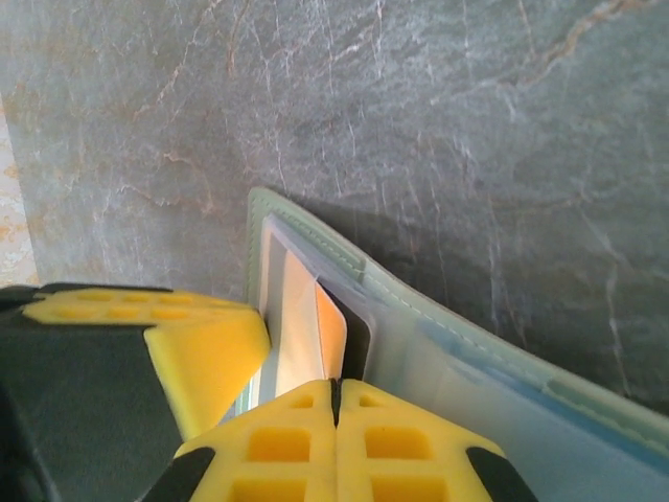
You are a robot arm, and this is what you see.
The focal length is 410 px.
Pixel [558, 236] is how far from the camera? Roughly 2.9in.
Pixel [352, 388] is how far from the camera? Roughly 3.3in.
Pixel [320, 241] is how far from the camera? Roughly 4.3in.
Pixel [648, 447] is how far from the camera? Roughly 2.5in.
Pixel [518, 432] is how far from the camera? Roughly 2.9in.
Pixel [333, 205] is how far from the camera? Roughly 4.4in.
